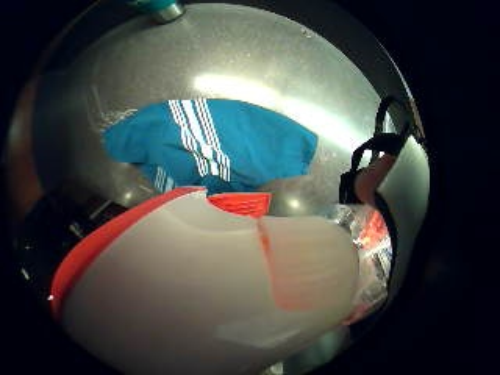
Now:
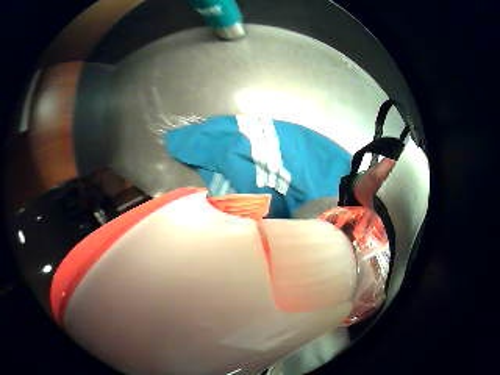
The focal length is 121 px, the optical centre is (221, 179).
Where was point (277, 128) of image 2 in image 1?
[212, 108]
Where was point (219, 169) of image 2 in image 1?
[156, 163]
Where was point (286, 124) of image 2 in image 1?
[223, 101]
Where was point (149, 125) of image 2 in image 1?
[92, 126]
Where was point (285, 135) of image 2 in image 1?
[222, 114]
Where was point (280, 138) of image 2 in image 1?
[217, 118]
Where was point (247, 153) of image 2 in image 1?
[179, 142]
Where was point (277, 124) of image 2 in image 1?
[212, 103]
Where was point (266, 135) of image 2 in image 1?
[200, 117]
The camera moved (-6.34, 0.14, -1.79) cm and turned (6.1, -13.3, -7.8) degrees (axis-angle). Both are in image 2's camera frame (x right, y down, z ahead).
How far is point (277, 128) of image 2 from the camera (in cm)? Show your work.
In image 1: (212, 108)
Lens distortion: too large to triangulate
Depth ≈ 21.5 cm
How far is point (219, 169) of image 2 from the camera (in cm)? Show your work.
In image 1: (156, 163)
Lens distortion: too large to triangulate
Depth ≈ 27.6 cm
